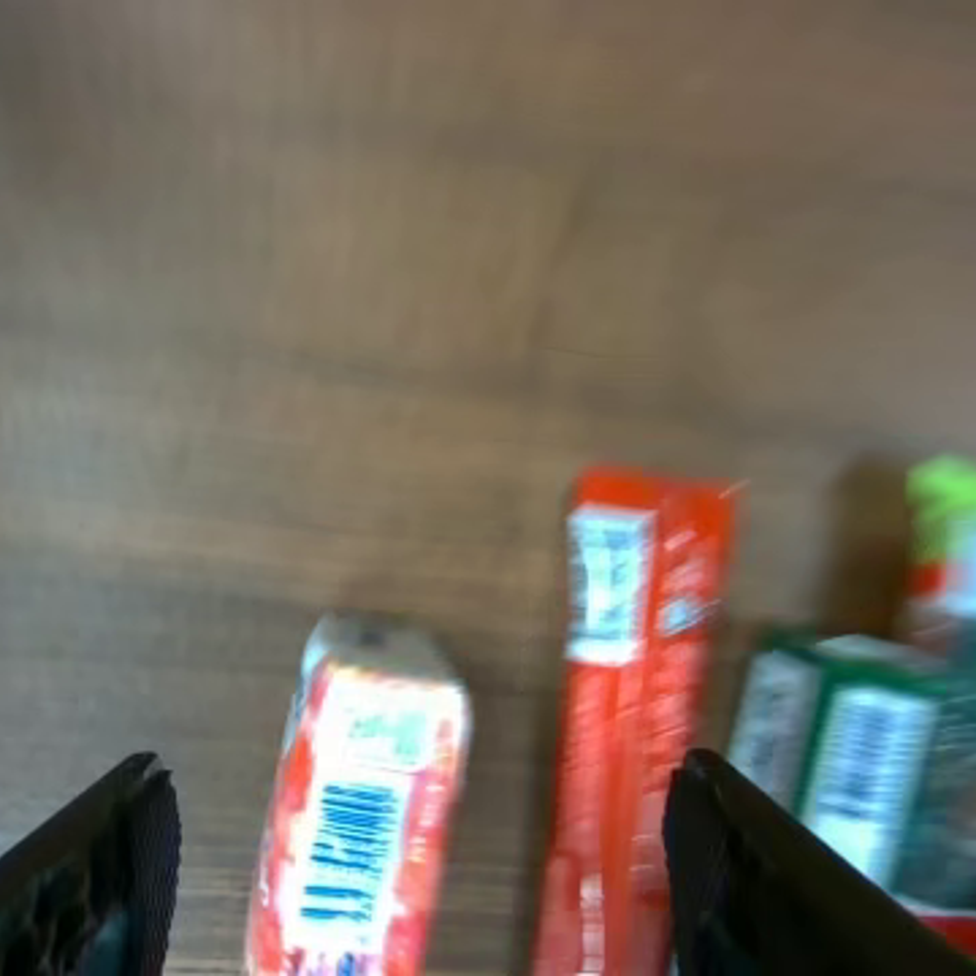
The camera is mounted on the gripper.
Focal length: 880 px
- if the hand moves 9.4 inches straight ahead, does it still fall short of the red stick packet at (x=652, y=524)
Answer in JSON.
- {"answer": false}
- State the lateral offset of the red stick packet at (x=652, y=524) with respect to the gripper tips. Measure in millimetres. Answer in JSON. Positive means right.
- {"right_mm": 50}
